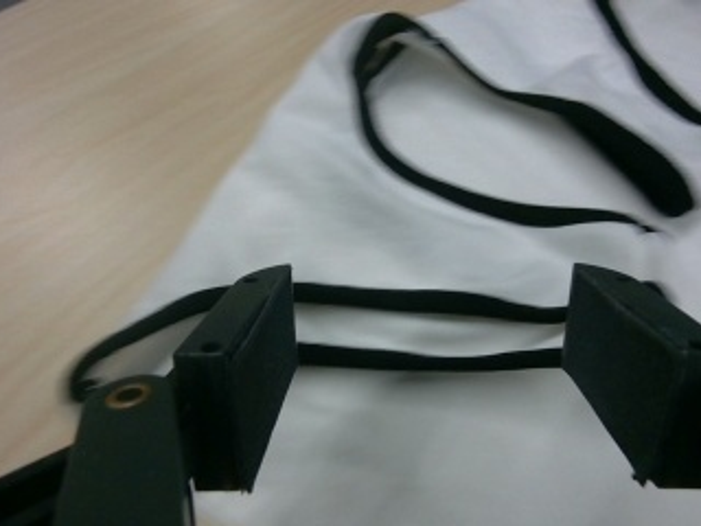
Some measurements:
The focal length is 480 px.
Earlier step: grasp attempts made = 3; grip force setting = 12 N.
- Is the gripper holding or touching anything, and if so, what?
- The jaws are open with two lengths of black strap or trim running between them, but they don't appear to be gripping anything firmly.
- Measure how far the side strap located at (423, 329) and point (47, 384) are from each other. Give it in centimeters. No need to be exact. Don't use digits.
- twelve centimetres
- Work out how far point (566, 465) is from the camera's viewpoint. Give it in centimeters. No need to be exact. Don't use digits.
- thirteen centimetres
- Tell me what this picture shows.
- An open dark gripper is positioned over white fabric with black straps or trim, lying on a light wood-coloured surface.
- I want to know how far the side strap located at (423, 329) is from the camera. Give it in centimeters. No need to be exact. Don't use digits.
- fifteen centimetres
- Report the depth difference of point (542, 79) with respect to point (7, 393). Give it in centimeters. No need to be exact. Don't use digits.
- six centimetres
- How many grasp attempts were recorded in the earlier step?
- 3 attempts
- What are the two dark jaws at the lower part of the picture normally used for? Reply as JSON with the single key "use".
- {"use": "grasping and holding objects"}
